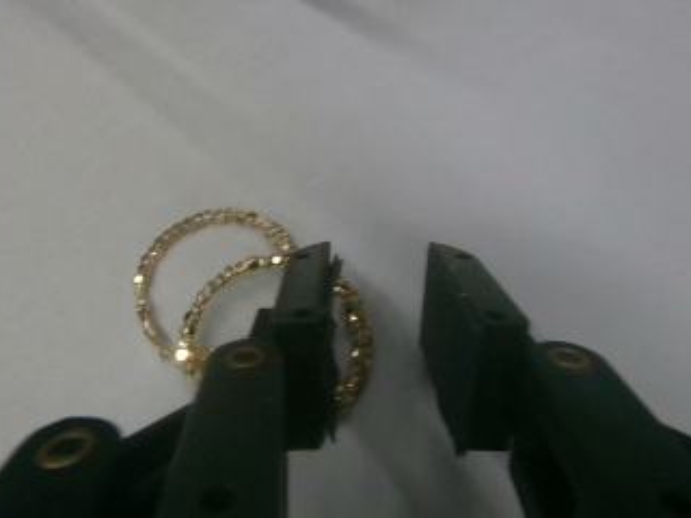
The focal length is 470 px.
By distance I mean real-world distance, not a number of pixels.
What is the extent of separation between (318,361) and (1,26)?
18.6 cm

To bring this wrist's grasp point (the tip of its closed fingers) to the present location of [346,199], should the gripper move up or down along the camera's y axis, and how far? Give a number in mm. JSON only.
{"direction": "up", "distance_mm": 23}

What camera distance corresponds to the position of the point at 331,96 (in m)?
0.151

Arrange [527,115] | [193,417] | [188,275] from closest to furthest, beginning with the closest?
[193,417] → [188,275] → [527,115]

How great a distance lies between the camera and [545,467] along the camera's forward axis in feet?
0.202

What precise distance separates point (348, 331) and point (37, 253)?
88 mm

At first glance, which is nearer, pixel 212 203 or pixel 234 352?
pixel 234 352

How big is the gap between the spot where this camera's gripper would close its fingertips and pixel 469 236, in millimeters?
34

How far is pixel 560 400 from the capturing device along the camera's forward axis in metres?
0.061

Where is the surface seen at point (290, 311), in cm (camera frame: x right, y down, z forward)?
(-0.9, 0.8, 7.5)

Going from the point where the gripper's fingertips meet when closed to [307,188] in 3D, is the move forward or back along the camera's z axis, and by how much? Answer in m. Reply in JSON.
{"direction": "forward", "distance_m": 0.022}

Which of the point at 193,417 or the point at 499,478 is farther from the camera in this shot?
the point at 499,478

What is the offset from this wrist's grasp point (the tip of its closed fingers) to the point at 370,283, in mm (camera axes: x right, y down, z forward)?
(1, 0, 8)

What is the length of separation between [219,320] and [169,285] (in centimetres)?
1.7

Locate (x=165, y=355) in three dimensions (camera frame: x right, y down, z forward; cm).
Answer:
(-4.4, 2.3, 11.3)

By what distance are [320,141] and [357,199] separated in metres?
0.024

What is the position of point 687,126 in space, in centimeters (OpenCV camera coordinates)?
(10.3, -4.0, 14.3)

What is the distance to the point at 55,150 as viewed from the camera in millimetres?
142

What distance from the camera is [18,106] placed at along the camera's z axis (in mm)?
151

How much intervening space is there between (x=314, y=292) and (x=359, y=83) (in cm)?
9.6

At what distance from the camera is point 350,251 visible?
0.411 feet

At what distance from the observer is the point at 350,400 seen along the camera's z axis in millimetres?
108

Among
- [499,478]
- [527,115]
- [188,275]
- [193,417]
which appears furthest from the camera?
[527,115]

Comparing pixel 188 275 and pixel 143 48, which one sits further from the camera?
pixel 143 48

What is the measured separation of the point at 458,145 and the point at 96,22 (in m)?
0.139

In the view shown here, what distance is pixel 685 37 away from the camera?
0.525 ft

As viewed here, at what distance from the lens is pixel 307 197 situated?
5.25 inches
